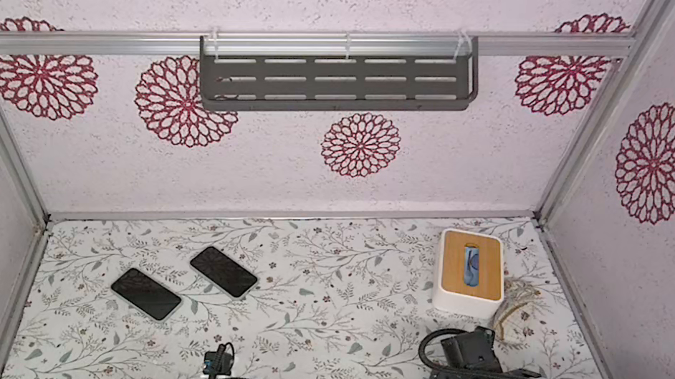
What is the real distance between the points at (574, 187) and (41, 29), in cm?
112.7
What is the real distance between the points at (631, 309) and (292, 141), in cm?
73.6
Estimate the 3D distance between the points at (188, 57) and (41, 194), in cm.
49.9
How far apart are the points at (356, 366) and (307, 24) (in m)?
0.622
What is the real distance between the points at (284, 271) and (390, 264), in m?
0.233
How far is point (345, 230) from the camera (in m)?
1.213
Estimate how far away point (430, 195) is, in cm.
126.4
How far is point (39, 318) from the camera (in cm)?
105.9
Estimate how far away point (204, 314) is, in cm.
106.5
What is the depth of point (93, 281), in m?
1.114
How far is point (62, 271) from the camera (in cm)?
113.5
